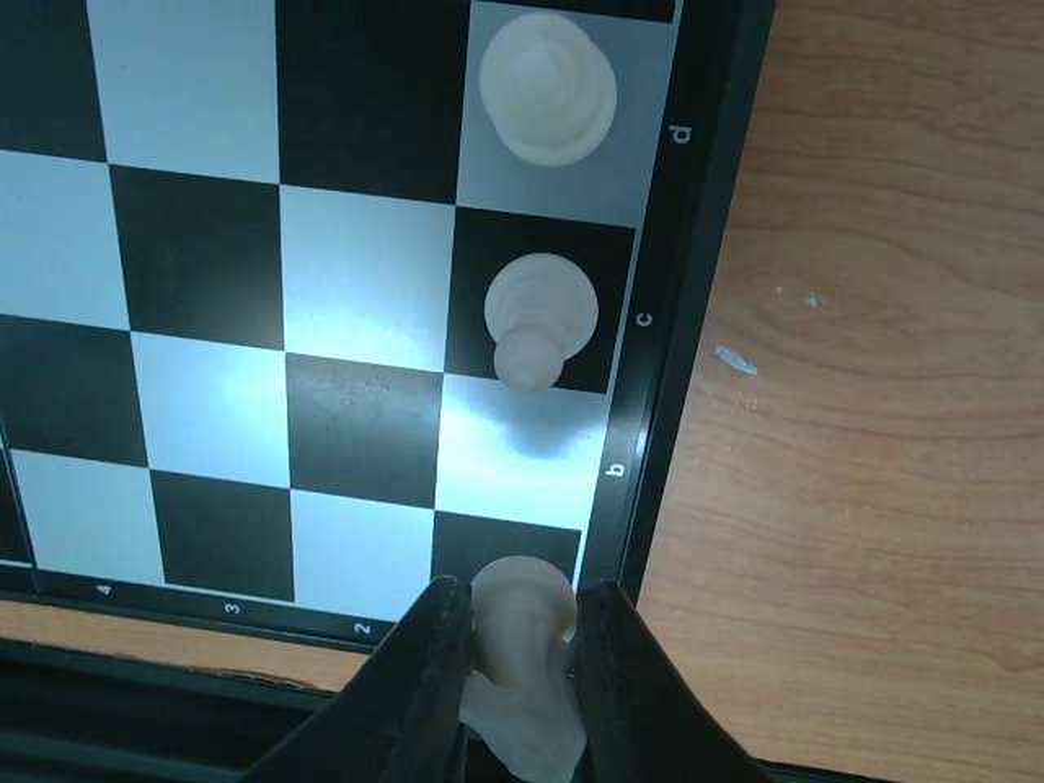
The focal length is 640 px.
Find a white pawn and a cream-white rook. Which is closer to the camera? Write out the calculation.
White pawn: at (542, 300), depth ≈ 10.3 cm
Cream-white rook: at (545, 77), depth ≈ 6.4 cm
Comparison: 6.4 < 10.3
Closer to the camera: cream-white rook
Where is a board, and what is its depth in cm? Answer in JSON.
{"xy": [266, 203], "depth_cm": 11.4}
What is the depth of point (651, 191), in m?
0.109
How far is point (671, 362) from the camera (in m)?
0.120
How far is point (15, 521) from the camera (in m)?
0.146
